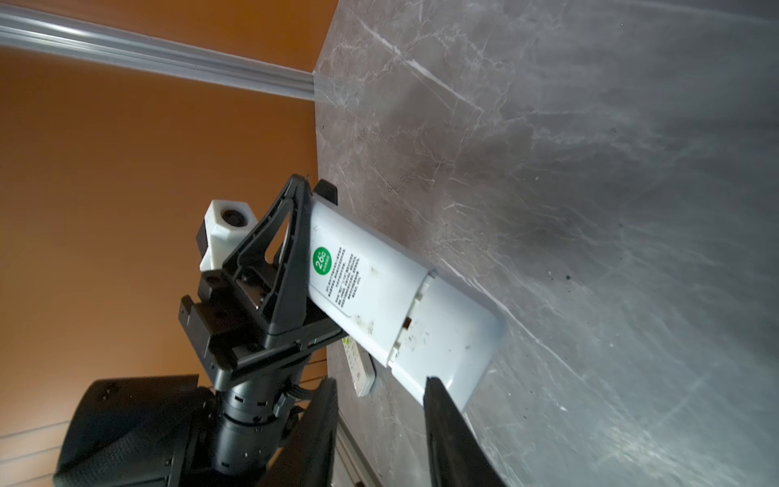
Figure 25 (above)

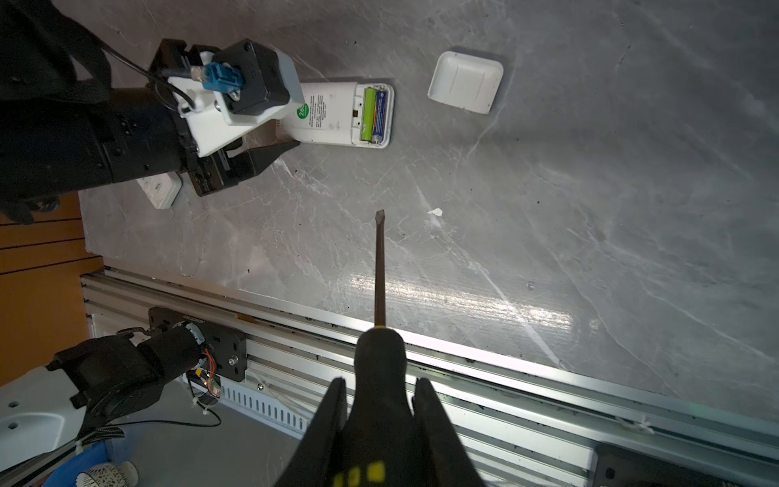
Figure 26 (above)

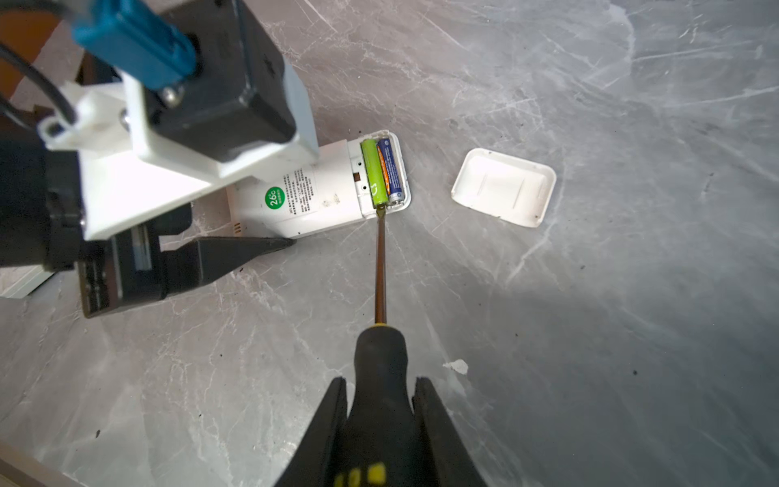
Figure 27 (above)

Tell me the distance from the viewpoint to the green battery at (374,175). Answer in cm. 18.5
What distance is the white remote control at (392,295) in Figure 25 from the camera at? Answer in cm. 13.0
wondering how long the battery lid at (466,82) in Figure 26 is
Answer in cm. 5.6
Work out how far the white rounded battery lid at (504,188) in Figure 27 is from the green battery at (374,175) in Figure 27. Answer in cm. 8.5
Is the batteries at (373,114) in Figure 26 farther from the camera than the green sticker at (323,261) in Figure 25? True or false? true
